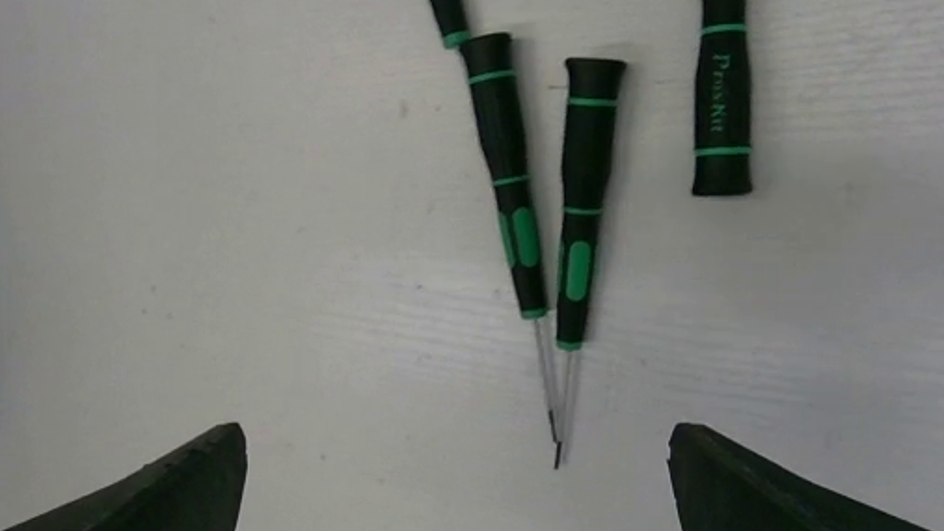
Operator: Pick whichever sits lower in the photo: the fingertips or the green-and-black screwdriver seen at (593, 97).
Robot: The fingertips
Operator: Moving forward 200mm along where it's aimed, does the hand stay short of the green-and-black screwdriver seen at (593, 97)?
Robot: Nope
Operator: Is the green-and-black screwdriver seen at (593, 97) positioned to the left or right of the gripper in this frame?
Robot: Right
